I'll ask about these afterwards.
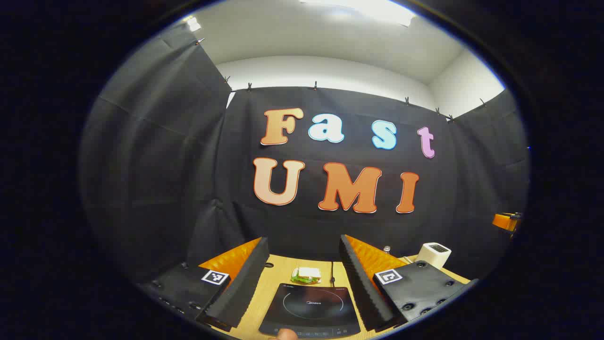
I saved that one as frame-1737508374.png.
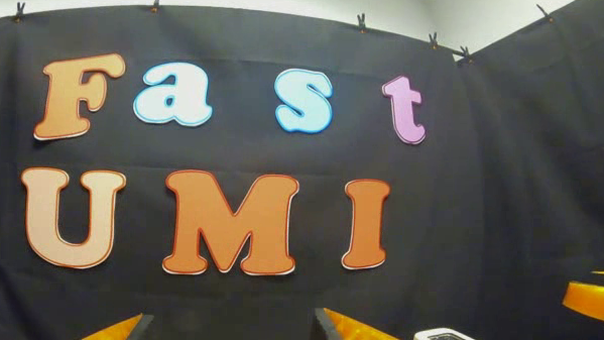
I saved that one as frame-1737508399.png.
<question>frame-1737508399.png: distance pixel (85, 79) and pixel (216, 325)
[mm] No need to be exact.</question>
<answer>940</answer>
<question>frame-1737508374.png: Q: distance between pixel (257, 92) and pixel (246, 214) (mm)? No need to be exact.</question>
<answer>1091</answer>
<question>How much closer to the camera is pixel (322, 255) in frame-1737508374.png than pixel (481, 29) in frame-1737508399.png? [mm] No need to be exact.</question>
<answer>734</answer>
